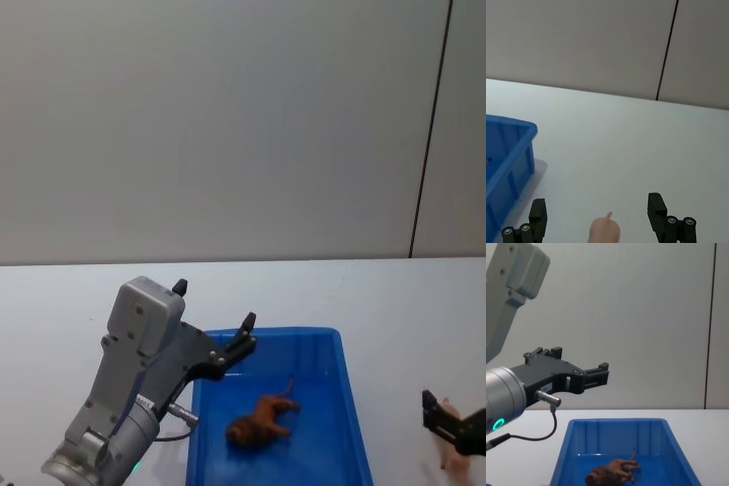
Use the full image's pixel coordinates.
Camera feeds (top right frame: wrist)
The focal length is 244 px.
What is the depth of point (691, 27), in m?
0.433
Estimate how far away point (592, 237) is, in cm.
22.0
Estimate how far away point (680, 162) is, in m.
0.374
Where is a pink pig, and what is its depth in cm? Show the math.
Pixel: (602, 235)
Edges: (589, 233), (620, 233)
Size in the image = 620 - 589 = 31 px
Physical size: about 2.9 cm
Distance = focal length * physical size / size in the image = 244 * 2.9 / 31 = 22.8 cm
